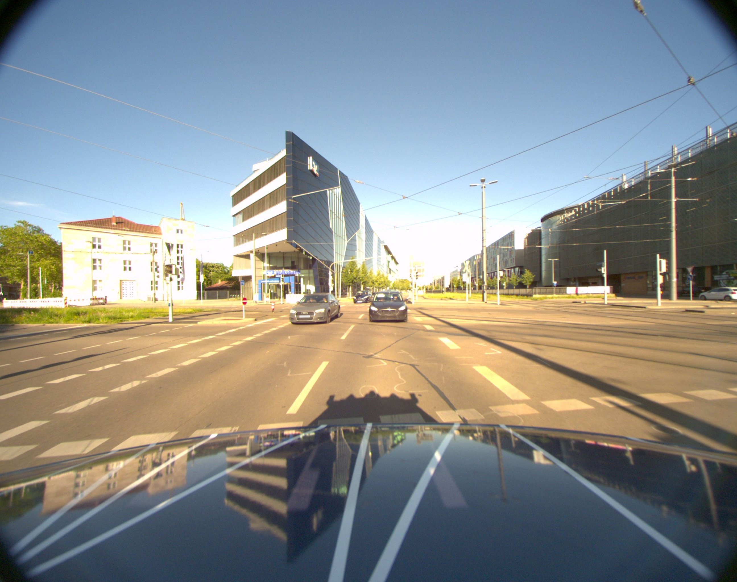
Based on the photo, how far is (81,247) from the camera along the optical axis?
137 feet

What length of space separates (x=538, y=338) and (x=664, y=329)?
18.2 feet

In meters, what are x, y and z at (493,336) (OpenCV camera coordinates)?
(4.17, 1.45, 8.77)

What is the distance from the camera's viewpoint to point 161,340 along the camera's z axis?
975 cm

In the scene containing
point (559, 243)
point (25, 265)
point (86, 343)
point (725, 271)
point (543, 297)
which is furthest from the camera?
point (559, 243)

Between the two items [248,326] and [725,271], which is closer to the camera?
[248,326]

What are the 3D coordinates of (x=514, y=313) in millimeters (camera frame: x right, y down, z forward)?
(9002, 1214, 16132)

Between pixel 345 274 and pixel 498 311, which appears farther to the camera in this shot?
pixel 345 274

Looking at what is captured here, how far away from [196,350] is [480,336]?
29.7 ft

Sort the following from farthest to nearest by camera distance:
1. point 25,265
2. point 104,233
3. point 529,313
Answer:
1. point 25,265
2. point 104,233
3. point 529,313

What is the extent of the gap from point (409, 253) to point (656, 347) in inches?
1085

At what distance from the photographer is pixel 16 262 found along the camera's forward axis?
50534 mm

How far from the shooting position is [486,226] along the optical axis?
2657cm

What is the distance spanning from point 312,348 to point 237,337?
397cm

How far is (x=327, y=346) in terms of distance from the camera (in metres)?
7.58

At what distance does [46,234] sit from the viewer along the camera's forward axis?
191 ft

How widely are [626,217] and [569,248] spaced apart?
932 inches

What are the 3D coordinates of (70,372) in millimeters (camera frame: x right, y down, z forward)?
(-6864, 1816, 5941)

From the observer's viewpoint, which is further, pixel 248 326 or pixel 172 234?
pixel 172 234

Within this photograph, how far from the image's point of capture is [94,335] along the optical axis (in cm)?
1119

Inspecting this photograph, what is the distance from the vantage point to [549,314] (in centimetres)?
1530

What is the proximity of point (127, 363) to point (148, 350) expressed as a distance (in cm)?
164

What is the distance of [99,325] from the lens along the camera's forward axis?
1402cm
